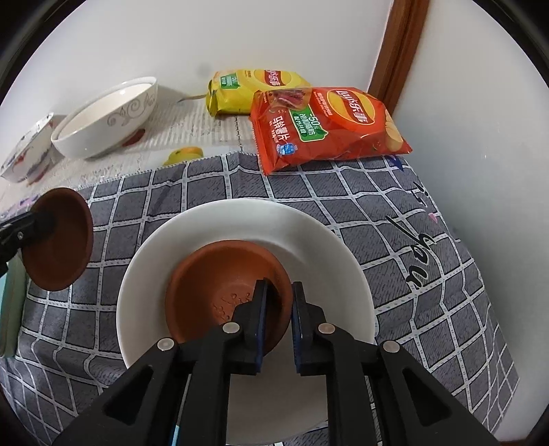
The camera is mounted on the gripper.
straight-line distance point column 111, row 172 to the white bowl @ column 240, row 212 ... 20.2 cm.
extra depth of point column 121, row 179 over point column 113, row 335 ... 7.4 cm.
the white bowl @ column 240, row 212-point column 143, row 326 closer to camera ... Point column 143, row 326.
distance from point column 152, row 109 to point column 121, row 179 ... 13.3 cm.
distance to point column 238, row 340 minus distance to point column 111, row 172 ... -11.3 cm.
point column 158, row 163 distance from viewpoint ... 19.8 cm.
